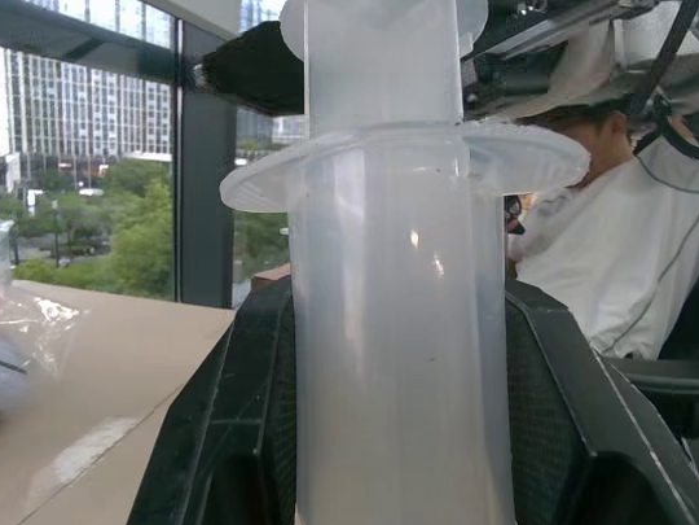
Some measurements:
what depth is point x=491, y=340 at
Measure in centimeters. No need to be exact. Estimated at 8 centimeters.
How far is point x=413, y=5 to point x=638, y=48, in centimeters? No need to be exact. I get 16 centimeters.
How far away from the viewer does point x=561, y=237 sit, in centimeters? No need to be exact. I'd say 95 centimeters.
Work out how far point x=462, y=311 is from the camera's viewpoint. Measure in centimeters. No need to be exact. Its depth is about 8 centimeters.
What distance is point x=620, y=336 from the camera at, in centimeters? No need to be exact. 88 centimeters.
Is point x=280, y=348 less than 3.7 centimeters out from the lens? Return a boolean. false
